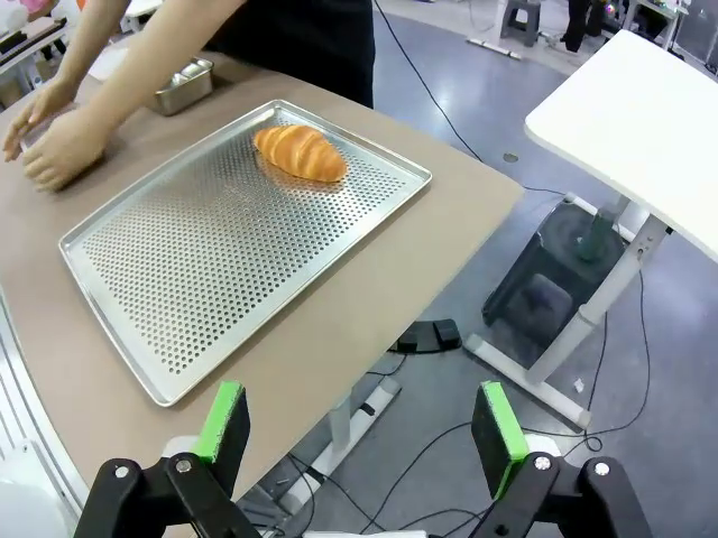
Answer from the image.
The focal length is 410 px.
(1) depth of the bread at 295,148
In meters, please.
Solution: approx. 0.478 m
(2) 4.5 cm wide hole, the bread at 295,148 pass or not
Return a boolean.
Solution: false
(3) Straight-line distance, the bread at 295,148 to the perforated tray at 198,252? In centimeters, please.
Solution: approx. 17.3 cm
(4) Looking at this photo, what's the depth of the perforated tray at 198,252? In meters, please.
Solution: approx. 0.434 m
